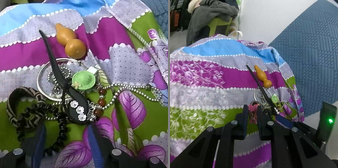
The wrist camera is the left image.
1. Estimate the green hat clip at (x=83, y=79)'s real width, not how big it looks in the image.
0.027 metres
